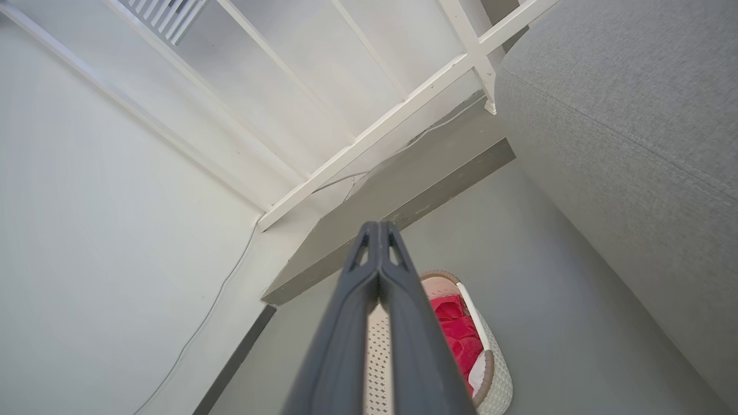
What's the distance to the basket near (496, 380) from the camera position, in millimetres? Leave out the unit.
343

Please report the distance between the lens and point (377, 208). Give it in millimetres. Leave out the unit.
873

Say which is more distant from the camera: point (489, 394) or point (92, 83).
point (92, 83)

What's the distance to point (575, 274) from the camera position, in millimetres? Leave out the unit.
459

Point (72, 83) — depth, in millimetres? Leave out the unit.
692

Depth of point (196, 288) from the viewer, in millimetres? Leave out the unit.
886

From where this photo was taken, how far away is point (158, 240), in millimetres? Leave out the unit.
819

